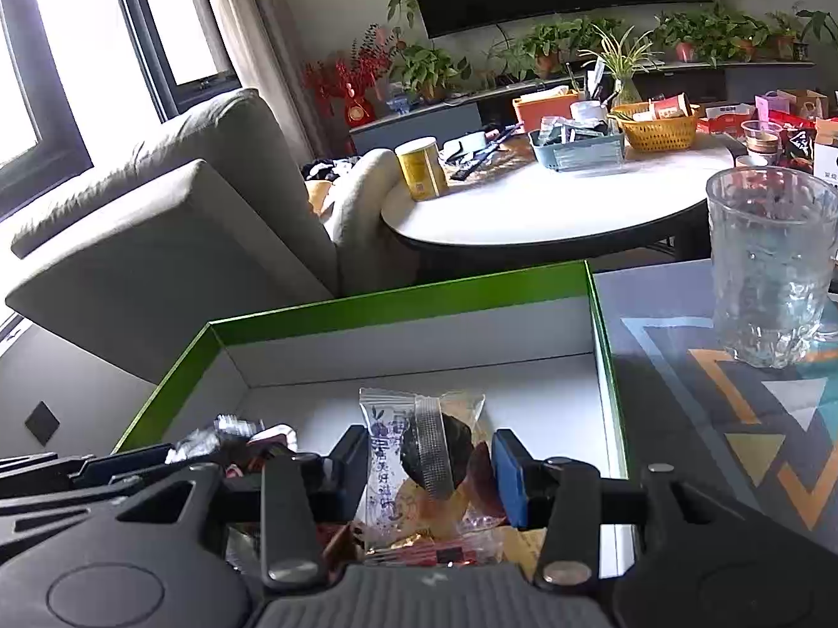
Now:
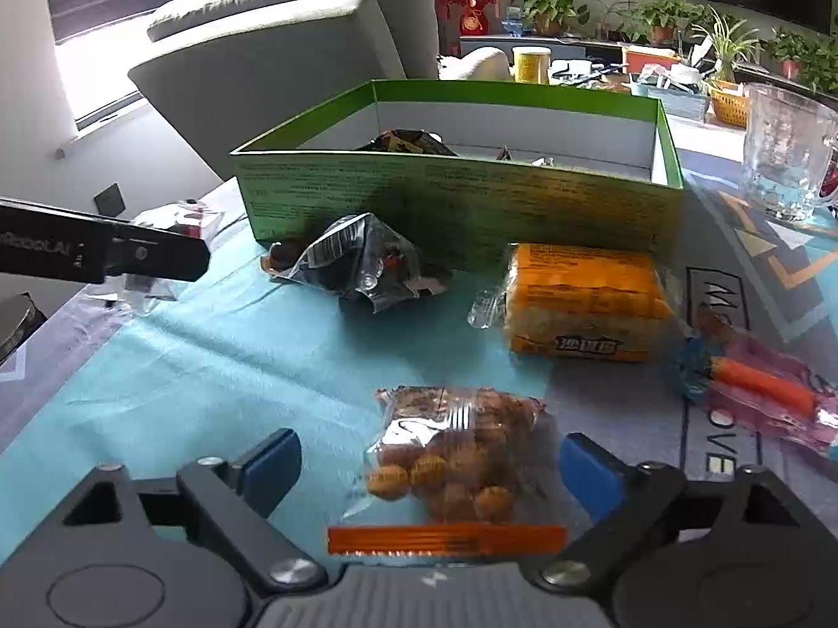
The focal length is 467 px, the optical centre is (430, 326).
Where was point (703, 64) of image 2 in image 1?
[601, 90]
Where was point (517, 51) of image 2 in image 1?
[400, 152]
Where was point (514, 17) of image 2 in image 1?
[398, 93]
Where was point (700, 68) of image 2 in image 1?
[600, 97]
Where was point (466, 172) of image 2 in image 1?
out of view
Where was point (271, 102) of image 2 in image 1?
[149, 305]
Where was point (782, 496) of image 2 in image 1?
on the gripper
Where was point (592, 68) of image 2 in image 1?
[487, 139]
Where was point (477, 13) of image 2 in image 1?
[359, 101]
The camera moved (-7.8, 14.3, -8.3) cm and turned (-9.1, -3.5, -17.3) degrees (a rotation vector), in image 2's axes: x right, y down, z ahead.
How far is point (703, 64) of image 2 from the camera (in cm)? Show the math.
Same point in image 1: (601, 90)
Lens distortion: too large to triangulate
Depth ~ 102.0 cm
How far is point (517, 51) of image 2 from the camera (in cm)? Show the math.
Same point in image 1: (400, 152)
Lens distortion: too large to triangulate
Depth ~ 91.9 cm
